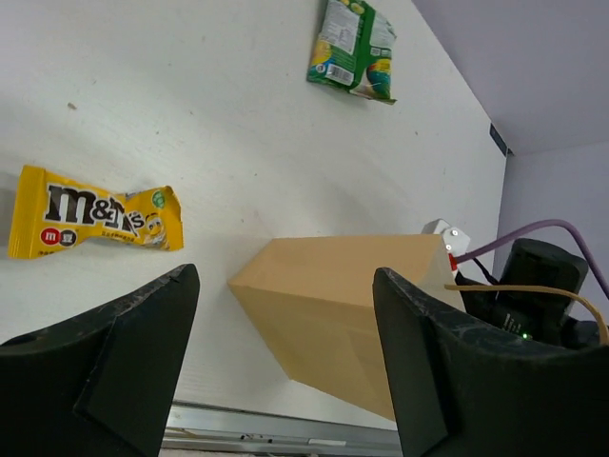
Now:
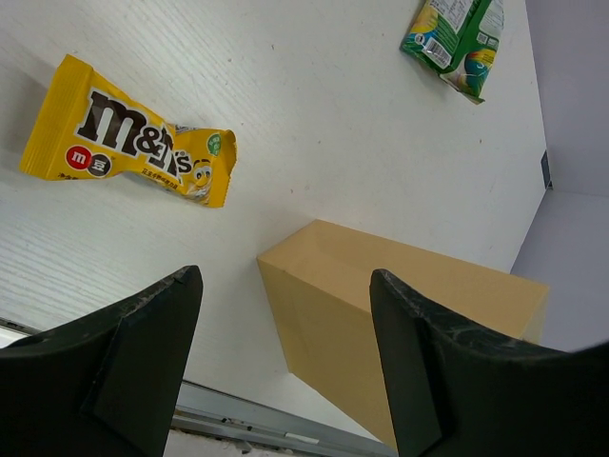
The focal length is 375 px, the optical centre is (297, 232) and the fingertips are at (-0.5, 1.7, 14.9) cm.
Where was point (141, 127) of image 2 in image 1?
[93, 202]
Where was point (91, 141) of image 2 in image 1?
[57, 221]
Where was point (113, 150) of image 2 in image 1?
[76, 224]
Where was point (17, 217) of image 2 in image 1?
[16, 294]
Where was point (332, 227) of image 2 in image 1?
[292, 241]
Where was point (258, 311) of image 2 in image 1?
[243, 330]
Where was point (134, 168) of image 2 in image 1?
[95, 233]
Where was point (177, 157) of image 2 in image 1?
[131, 217]
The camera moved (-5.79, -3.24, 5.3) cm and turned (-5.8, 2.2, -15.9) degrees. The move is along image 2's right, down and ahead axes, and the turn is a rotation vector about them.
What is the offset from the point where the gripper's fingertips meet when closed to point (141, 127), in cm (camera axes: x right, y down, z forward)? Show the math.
Match in image 1: (93, 202)
Lens distortion: small
Without the rotation = (93, 202) rotated by (5.8, -2.2, 15.9) degrees = (92, 103)
Shift in x = 92 - 141 = -49 px
Pixels from centre = 92 - 297 = -205 px
Depth = (focal length * move right - pixels from centre * move ahead) / shift = (375 * (-5.79) - (-205) * 5.3) / (-49) = (-2171.25 - (-1086.5)) / (-49) = -1084.75 / (-49) = 22.1 cm
Right of the camera = (x - centre x) * depth / focal length = (141 - 297) * 22.1 / 375 = -9.2 cm
Down from the camera = (y - centre y) * depth / focal length = (127 - 232) * 22.1 / 375 = -6.2 cm
From the fingertips = (right, down, depth) - fingertips = (-9.2, -6.2, 22.1) - (-0.5, 1.7, 14.9) = (-8.7, -7.9, 7.2) cm
Between the fingers? no
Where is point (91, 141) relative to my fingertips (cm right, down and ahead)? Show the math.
Match in image 1: (57, 221)
Lens distortion: small
Without the rotation = (57, 221) rotated by (5.8, -2.2, 15.9) degrees = (50, 112)
Shift in x = 50 - 91 = -41 px
Pixels from centre = 50 - 297 = -247 px
Depth = (focal length * move right - pixels from centre * move ahead) / shift = (375 * (-5.79) - (-247) * 5.3) / (-41) = (-2171.25 - (-1309.1)) / (-41) = -862.15 / (-41) = 21.0 cm
Right of the camera = (x - centre x) * depth / focal length = (91 - 297) * 21.0 / 375 = -11.5 cm
Down from the camera = (y - centre y) * depth / focal length = (141 - 232) * 21.0 / 375 = -5.1 cm
From the fingertips = (right, down, depth) - fingertips = (-11.5, -5.1, 21.0) - (-0.5, 1.7, 14.9) = (-11.0, -6.8, 6.1) cm
Between the fingers? no
